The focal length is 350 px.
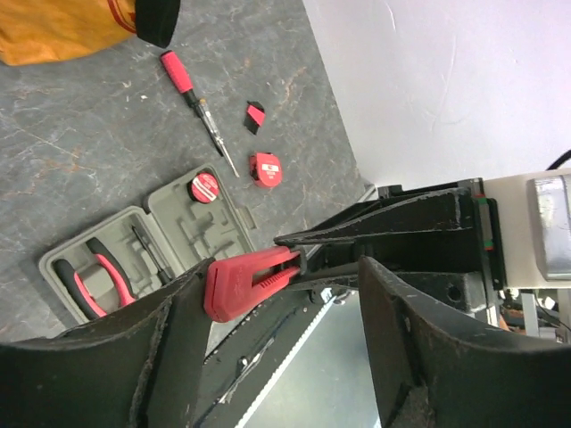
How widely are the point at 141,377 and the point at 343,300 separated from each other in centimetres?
71.9

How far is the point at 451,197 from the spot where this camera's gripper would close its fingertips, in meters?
0.097

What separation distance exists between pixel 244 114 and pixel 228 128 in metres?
0.052

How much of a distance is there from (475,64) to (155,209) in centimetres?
66.9

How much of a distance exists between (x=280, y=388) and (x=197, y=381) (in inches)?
20.82

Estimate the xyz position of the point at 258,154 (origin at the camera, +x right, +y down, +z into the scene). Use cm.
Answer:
(-5.5, -10.1, 58.8)

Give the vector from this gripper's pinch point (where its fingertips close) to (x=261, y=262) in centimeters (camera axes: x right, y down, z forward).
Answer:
(-1.2, 0.4, 2.4)

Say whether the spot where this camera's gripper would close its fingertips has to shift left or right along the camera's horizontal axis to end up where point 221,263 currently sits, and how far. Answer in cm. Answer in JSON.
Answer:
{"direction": "left", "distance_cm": 2.6}

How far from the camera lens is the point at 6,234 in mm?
331

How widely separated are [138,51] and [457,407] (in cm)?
52.2

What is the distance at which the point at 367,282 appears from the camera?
0.129 metres

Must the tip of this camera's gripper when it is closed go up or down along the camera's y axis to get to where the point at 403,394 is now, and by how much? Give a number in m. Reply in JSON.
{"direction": "down", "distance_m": 0.027}

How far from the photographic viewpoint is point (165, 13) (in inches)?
13.18

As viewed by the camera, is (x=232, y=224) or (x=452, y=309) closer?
(x=452, y=309)

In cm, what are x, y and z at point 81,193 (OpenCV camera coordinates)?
(-23.3, -2.5, 38.6)

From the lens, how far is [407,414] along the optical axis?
87 millimetres

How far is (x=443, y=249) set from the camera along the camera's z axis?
0.620 ft

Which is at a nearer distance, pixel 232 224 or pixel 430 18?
pixel 232 224

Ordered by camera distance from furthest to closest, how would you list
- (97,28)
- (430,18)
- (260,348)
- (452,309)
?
(430,18) → (260,348) → (97,28) → (452,309)

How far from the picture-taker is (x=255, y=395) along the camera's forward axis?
0.545m

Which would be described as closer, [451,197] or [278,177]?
[451,197]

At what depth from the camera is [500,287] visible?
18.5cm

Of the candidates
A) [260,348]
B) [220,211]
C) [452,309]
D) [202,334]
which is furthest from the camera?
[260,348]

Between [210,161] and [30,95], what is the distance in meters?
0.231

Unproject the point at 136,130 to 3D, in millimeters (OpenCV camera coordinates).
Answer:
(-198, -108, 444)

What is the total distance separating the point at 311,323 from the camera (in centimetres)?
67.3

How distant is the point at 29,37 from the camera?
13.36 inches
